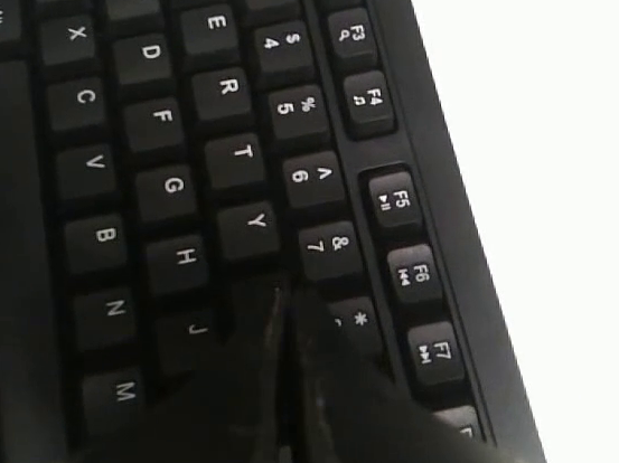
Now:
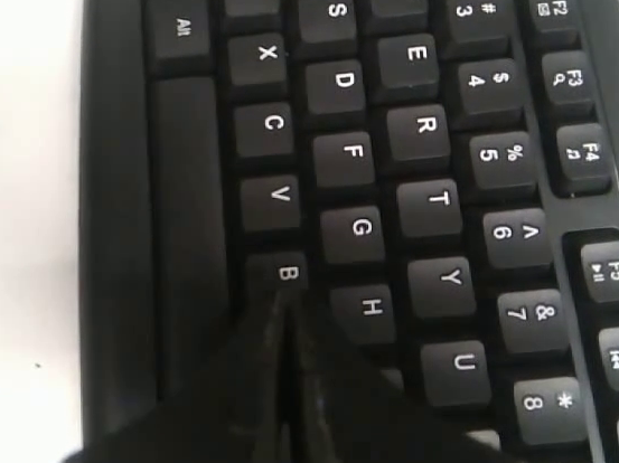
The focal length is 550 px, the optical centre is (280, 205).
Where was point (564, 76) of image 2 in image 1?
[349, 32]
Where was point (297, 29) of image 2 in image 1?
[104, 9]
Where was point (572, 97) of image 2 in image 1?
[356, 50]
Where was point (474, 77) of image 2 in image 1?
[268, 40]
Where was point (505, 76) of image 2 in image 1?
[296, 37]
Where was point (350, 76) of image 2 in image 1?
[156, 48]
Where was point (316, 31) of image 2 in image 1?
[122, 10]
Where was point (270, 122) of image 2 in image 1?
[82, 96]
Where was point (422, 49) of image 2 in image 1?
[221, 18]
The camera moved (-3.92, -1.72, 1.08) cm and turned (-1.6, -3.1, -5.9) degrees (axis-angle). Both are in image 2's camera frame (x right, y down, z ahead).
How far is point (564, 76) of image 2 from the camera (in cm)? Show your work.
Match in image 1: (349, 32)
Lens distortion: small
Without the rotation = (349, 32) rotated by (1.6, 3.1, 5.9) degrees = (399, 23)
Parallax in x = 399 - 564 = -165 px
Pixels from centre = 399 - 280 = 119 px
Depth = (focal length * move right - pixels from centre * move ahead) / parallax = (550 * (-3.92) - 119 * 1.08) / (-165) = (-2156 - 128.52) / (-165) = -2284.52 / (-165) = 13.8 cm
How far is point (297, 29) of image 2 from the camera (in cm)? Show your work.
Match in image 1: (104, 9)
Lens distortion: small
Without the rotation = (104, 9) rotated by (1.6, 3.1, 5.9) degrees = (156, -21)
Parallax in x = 156 - 297 = -141 px
Pixels from centre = 156 - 280 = -124 px
Depth = (focal length * move right - pixels from centre * move ahead) / parallax = (550 * (-3.92) - (-124) * 1.08) / (-141) = (-2156 - (-133.92)) / (-141) = -2022.08 / (-141) = 14.3 cm
